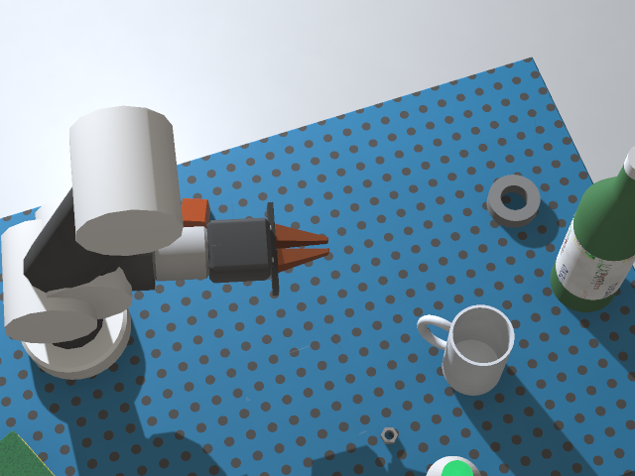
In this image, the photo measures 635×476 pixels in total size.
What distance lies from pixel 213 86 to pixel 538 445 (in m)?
1.311

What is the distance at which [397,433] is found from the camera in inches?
49.83

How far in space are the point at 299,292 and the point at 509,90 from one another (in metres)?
0.367

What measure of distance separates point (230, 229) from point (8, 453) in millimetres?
338

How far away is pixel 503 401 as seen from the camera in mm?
1286

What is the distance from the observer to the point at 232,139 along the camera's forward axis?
2.328m

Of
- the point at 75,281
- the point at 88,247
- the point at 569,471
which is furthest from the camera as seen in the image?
the point at 569,471

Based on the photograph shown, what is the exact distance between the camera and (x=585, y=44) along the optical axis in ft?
7.870

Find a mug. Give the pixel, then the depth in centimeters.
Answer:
(476,343), 131.0 centimeters

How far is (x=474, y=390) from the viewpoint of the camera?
1.271 m

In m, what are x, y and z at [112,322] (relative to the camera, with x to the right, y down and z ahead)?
(-0.226, 0.094, 1.297)

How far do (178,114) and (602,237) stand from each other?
134.7cm

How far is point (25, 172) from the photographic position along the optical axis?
2.310 meters

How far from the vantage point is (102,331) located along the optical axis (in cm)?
129.3

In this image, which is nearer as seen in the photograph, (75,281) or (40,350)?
(75,281)

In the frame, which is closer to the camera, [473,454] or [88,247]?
[88,247]

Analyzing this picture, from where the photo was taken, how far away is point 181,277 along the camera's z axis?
3.904 feet

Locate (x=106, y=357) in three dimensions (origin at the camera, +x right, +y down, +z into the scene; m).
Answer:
(-0.230, 0.131, 1.284)
